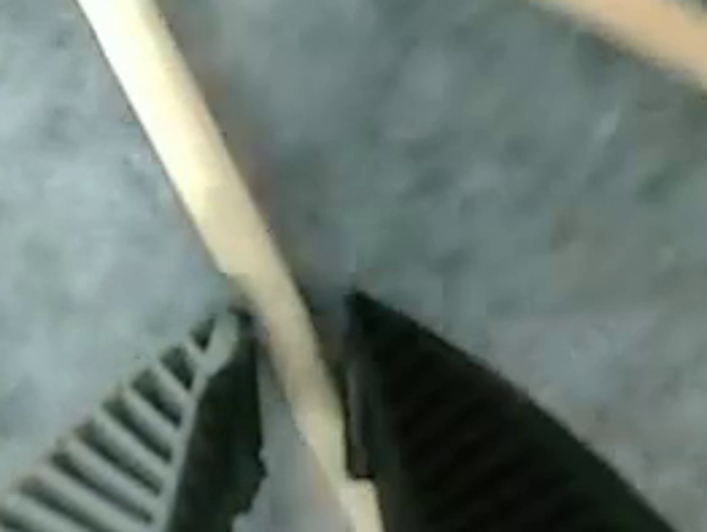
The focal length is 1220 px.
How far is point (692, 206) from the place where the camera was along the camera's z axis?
0.12 m

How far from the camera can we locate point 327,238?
0.13 meters

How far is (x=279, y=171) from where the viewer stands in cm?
12.4

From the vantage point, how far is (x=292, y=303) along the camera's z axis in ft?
0.43

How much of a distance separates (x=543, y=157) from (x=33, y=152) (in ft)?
0.17

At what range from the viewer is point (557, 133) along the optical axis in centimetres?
12.0

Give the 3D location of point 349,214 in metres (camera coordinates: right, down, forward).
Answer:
(0.000, -0.005, 0.126)

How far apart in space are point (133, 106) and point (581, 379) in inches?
2.18

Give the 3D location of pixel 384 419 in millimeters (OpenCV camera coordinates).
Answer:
(3, 14, 113)

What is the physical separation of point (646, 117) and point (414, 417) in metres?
0.04

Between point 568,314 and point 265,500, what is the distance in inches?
1.58

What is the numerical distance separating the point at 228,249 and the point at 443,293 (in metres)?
0.02

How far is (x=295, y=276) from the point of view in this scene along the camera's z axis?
0.425ft

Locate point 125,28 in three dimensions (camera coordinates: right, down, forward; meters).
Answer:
(-0.022, -0.022, 0.115)

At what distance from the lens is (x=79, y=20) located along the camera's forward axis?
116mm

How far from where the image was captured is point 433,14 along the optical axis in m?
0.12

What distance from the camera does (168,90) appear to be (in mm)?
118

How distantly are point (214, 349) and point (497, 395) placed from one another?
0.03 metres
